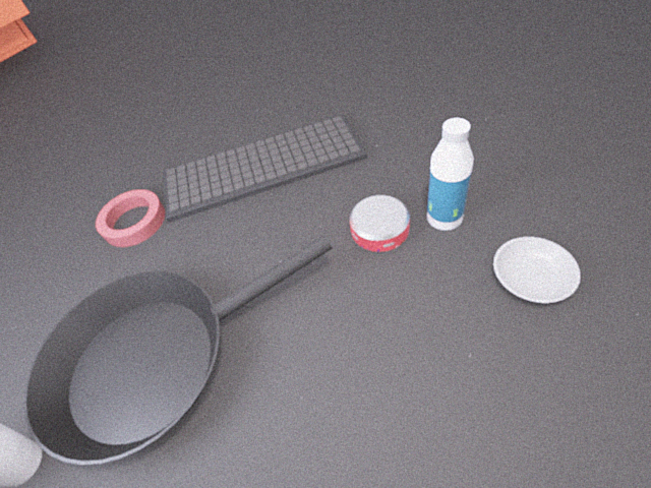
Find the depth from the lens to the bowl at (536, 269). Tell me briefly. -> Maybe 0.522 metres.
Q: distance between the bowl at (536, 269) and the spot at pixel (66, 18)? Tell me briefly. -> Roughly 1.618 metres.
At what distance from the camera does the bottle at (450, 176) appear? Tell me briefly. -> 0.505 metres, roughly.
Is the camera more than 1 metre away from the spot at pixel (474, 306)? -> No
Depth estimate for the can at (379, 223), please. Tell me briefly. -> About 0.568 metres.
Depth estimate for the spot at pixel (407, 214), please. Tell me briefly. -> Somewhere near 0.572 metres.
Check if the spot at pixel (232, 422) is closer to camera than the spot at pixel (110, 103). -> Yes
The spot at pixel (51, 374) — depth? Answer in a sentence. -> The spot at pixel (51, 374) sits about 0.509 metres away.
